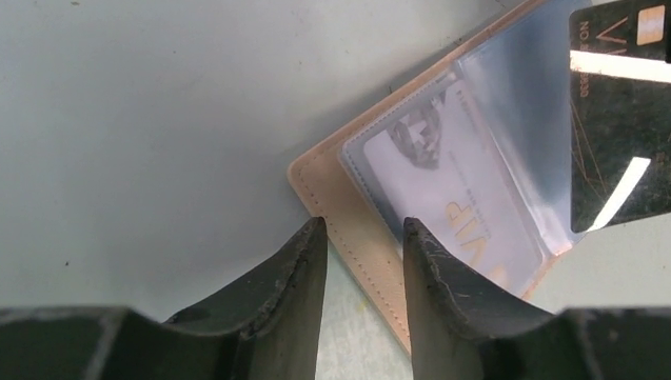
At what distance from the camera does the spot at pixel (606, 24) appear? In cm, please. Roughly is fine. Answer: 14
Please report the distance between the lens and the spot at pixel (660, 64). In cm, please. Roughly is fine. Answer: 14
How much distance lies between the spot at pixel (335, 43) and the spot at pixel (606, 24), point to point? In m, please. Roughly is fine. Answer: 0.09
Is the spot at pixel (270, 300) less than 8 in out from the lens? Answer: yes
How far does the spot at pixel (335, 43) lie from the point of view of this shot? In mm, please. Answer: 154
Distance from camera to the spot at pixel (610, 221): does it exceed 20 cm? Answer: no
